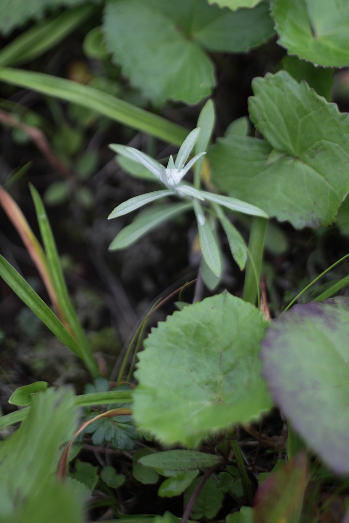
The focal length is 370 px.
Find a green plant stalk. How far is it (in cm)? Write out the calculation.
Location: (255, 259)
Endpoints: (249, 300), (259, 217)
Size in pixels = √((259 - 249)² + (300 - 217)²) = 84 px
Actual size ≈ 3.9 cm
Depth = focal length · actual size / size in pixels = 370 · 3.9 / 84 = 17.2 cm
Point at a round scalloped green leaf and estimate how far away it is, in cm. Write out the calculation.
Location: (201, 371)
Endpoints: (156, 436), (249, 303)
Size in pixels = √((249 - 156)² + (436 - 303)²) = 162 px
Actual size ≈ 5.8 cm
Depth = focal length · actual size / size in pixels = 370 · 5.8 / 162 = 13.2 cm
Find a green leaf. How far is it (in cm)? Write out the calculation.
Location: (60, 282)
Endpoints: (31, 183), (92, 375)
Size in pixels = √((92 - 31)² + (375 - 183)²) = 201 px
Actual size ≈ 9.6 cm
Depth = focal length · actual size / size in pixels = 370 · 9.6 / 201 = 17.7 cm
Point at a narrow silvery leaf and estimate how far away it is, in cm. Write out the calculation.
Location: (146, 223)
Endpoints: (109, 247), (190, 203)
Size in pixels = √((190 - 109)² + (247 - 203)²) = 92 px
Actual size ≈ 4.3 cm
Depth = focal length · actual size / size in pixels = 370 · 4.3 / 92 = 17.3 cm
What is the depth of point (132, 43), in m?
0.202
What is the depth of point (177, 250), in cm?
23.5
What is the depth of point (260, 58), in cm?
22.1
